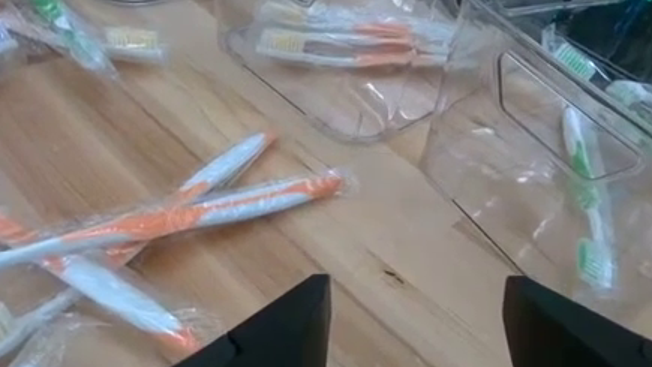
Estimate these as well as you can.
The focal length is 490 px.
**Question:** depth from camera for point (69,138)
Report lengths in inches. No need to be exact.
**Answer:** 10

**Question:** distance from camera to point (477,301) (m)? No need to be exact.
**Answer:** 0.23

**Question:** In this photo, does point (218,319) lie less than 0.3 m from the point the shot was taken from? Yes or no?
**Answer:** Yes.

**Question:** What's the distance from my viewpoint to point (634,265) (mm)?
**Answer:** 217

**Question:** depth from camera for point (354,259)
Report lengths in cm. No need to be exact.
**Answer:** 23

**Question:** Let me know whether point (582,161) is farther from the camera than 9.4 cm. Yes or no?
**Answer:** Yes.

